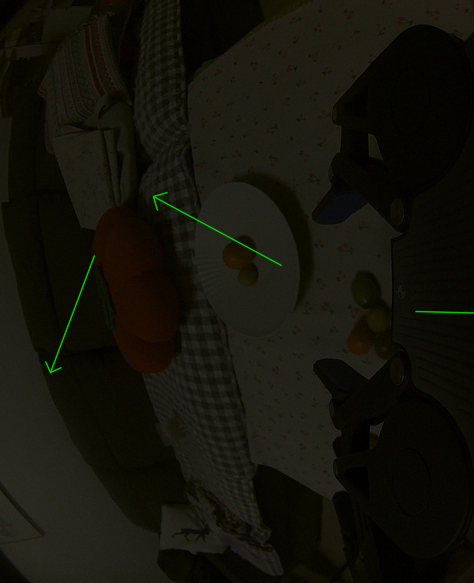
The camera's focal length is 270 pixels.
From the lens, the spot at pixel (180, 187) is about 438 millimetres away.
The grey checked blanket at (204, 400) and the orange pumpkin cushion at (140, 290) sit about 257 millimetres from each other.
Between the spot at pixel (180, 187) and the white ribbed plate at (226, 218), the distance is 127 millimetres.
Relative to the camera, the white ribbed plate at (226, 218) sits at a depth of 382 millimetres.
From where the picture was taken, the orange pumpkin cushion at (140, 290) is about 430 millimetres away.
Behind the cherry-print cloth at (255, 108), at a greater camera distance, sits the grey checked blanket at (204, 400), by 210 millimetres.
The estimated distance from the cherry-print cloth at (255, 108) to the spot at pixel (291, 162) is 103 millimetres.
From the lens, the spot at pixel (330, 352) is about 324 millimetres away.
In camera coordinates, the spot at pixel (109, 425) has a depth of 878 millimetres.
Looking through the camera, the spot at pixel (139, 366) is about 510 millimetres away.
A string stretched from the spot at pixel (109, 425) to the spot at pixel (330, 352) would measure 977 millimetres.
